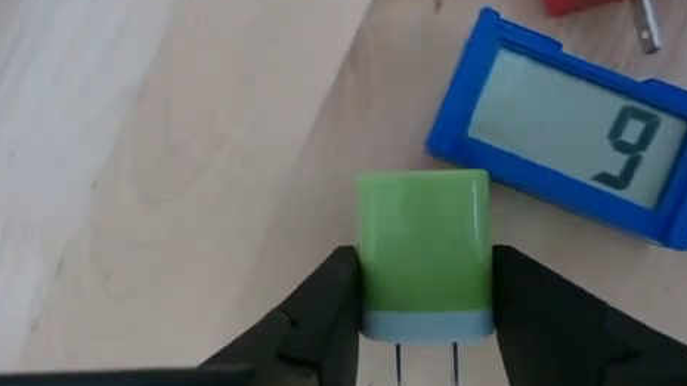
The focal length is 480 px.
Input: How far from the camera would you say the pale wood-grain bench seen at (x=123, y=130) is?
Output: 13.0 centimeters.
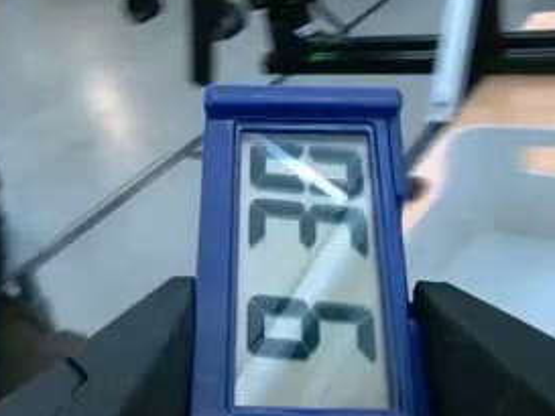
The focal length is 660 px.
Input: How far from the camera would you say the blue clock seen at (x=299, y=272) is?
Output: 10.4 centimeters.
